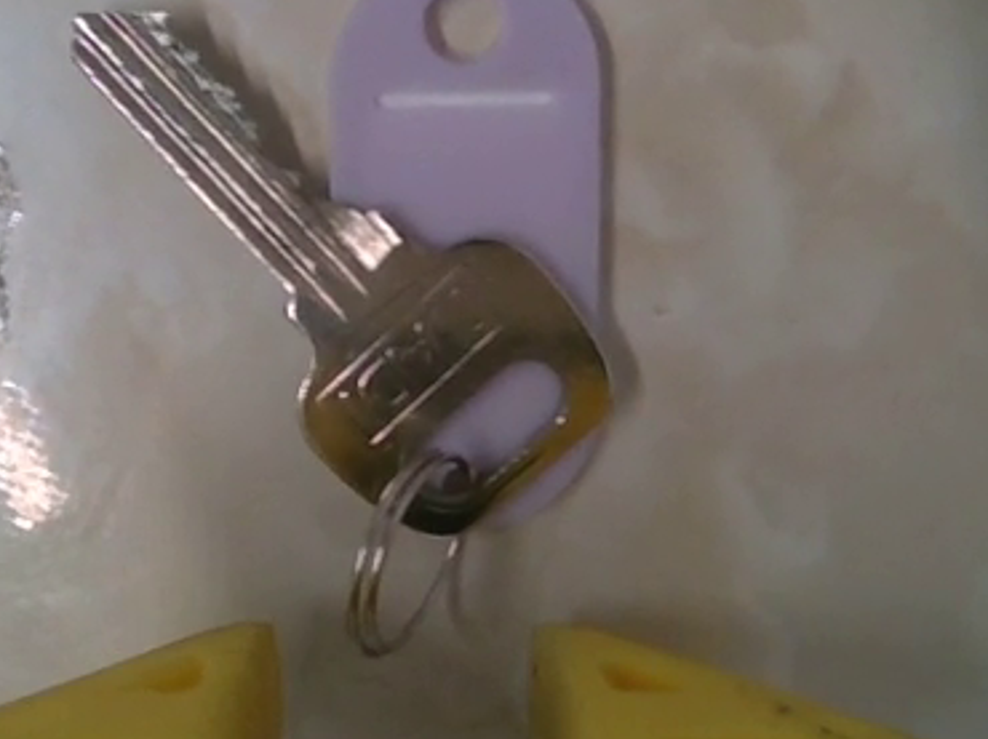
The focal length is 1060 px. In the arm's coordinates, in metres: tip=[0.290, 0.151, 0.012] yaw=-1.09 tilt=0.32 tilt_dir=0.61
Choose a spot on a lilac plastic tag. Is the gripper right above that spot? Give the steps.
Lilac plastic tag: pixel (481, 137)
Where the gripper would land: (409, 658)
Error right in the picture ≈ 0.007 m
Error up in the picture ≈ 0.047 m
Picture right, in the arm's axes = (cos(yaw), sin(yaw)) = (cos(-1.09), sin(-1.09)) = (0.462, -0.887)
Picture up, in the arm's axes = (-sin(yaw), cos(yaw)) = (0.887, 0.462)
Move = error right · picture right + error up · picture up = 0.007 · (0.462, -0.887) + 0.047 · (0.887, 0.462) = (0.045, 0.016) m
Target = tip + move = (0.290, 0.151) + (0.045, 0.016) = (0.335, 0.167) m
Distance to move = √(0.045² + 0.016²) = 0.048 m
Lined up (within 0.02 m)? 0.048 ≥ 0.02, so no
